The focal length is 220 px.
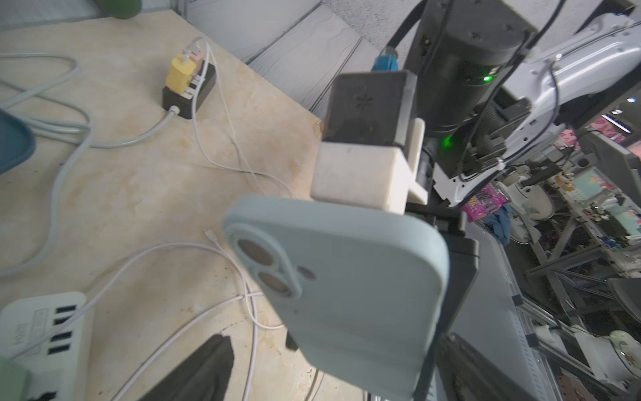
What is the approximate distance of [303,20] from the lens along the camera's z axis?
58.0cm

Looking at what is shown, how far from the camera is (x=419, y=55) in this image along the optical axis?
13.8 centimetres

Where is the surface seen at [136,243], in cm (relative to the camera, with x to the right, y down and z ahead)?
(-23.2, 3.7, 27.2)

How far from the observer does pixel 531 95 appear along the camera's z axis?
21.0 cm

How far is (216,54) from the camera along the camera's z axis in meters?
0.559

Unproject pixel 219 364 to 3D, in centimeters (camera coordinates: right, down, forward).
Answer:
(-3.9, 5.2, 8.1)

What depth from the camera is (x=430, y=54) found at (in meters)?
0.126

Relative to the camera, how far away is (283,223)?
0.205 ft

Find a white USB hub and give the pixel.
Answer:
(40, 329)

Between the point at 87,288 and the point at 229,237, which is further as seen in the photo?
the point at 87,288

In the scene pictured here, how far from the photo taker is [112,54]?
1.300 feet

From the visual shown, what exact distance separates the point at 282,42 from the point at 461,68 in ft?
2.073

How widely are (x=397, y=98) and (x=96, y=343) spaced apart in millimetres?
323

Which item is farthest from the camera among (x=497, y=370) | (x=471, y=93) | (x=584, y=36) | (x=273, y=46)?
(x=273, y=46)

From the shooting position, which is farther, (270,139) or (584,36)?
(270,139)

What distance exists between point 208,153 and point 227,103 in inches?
5.98

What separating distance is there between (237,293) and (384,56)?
11.91 inches

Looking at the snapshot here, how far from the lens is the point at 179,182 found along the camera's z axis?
33.9 cm
